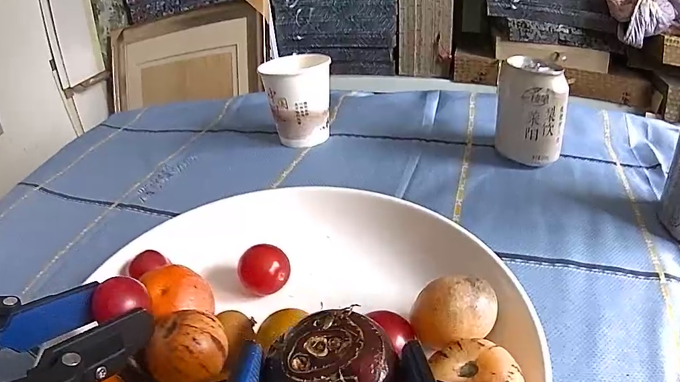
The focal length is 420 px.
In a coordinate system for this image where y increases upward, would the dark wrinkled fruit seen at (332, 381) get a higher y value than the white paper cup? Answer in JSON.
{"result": "no"}
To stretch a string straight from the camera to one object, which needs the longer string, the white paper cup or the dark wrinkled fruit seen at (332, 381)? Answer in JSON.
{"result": "the white paper cup"}
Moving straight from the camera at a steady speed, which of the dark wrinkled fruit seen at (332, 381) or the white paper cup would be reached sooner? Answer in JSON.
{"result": "the dark wrinkled fruit"}
